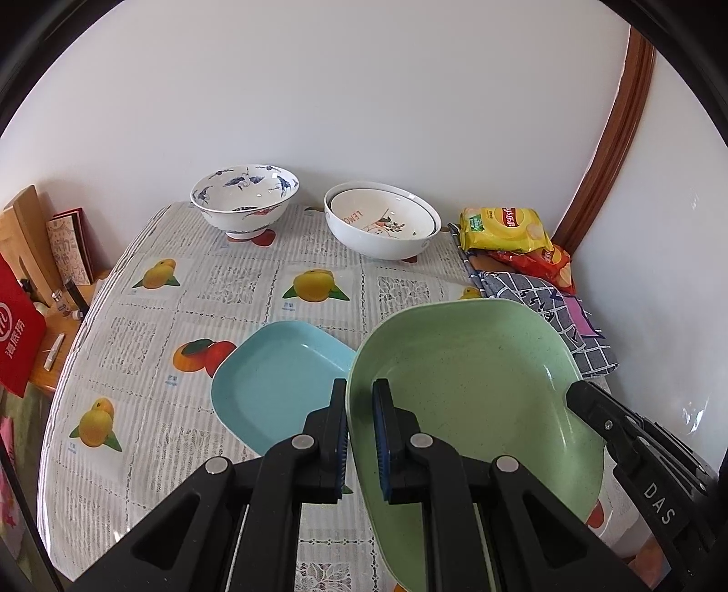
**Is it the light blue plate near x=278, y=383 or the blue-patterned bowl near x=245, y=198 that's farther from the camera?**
The blue-patterned bowl

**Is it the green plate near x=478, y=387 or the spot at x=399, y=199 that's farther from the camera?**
The spot at x=399, y=199

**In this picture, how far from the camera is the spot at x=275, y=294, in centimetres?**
35.8 centimetres

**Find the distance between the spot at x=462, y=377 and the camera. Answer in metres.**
0.145 metres

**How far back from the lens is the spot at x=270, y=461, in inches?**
2.6 inches

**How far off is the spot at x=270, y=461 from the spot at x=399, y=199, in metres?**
0.514 metres

